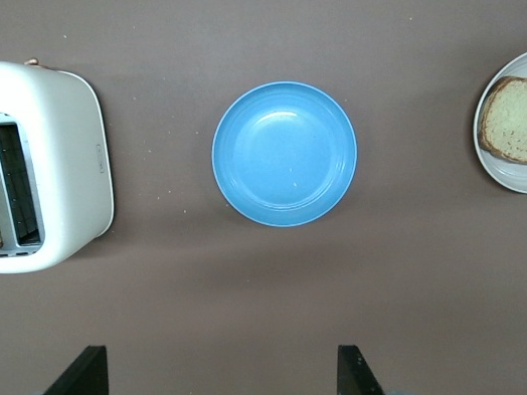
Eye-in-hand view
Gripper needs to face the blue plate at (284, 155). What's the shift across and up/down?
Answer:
Right: 5.9 cm, then up: 10.0 cm
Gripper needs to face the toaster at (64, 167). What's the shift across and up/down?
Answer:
Left: 18.6 cm, then up: 8.2 cm
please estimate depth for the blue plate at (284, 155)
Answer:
54.8 cm
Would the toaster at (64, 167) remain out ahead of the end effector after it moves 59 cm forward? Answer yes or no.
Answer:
No
